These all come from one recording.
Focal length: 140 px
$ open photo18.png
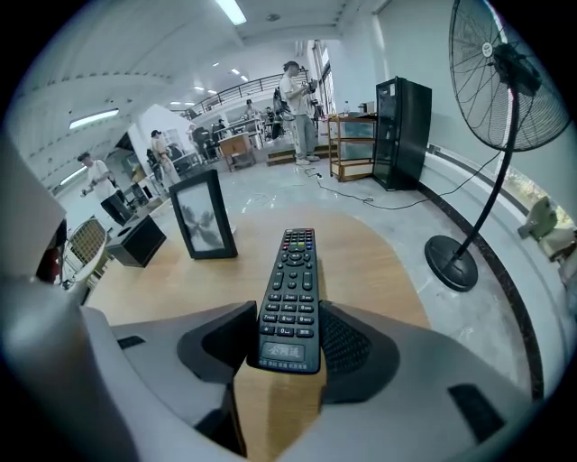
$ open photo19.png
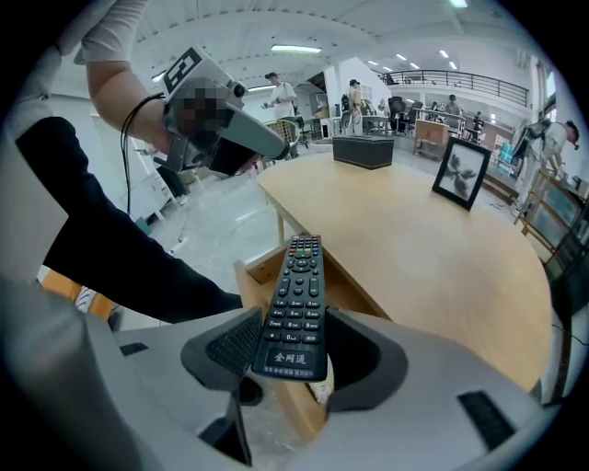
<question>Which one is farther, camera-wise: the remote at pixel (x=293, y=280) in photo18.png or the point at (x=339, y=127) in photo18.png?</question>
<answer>the point at (x=339, y=127) in photo18.png</answer>
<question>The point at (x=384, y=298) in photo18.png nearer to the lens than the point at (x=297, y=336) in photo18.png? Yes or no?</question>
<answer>no</answer>
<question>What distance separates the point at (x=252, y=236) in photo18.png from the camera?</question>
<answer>approx. 28.0 cm</answer>
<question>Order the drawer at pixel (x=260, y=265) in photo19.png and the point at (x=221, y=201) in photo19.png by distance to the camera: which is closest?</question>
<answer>the drawer at pixel (x=260, y=265) in photo19.png</answer>
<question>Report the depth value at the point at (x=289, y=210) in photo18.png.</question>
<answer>approx. 33.1 cm</answer>
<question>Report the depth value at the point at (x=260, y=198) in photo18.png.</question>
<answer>approx. 149.1 cm</answer>
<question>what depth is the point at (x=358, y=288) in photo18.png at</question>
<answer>approx. 16.4 cm</answer>
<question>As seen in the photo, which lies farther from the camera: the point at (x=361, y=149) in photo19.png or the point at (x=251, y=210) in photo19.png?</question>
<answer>the point at (x=251, y=210) in photo19.png</answer>
